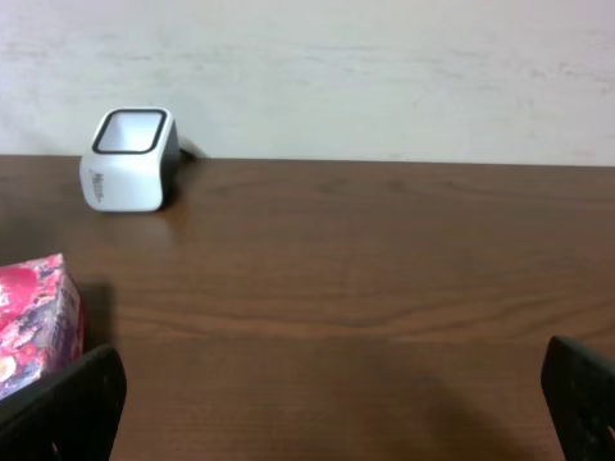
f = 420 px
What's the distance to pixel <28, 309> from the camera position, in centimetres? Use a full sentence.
In camera coordinates, pixel <28, 309> has a depth of 26.0 cm.
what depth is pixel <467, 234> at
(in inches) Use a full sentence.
In this image, the depth of pixel <467, 234> is roughly 17.0 in.
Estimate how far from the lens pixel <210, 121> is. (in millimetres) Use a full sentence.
Along the camera's viewing axis, pixel <210, 121> is 582 mm out.
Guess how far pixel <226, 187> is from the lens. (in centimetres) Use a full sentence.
The camera is separated from pixel <226, 187> by 53.3 cm.
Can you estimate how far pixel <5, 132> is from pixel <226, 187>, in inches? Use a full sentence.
The real-world distance between pixel <226, 187> and pixel <5, 132> is approximately 13.7 in.
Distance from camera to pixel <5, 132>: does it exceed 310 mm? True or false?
True
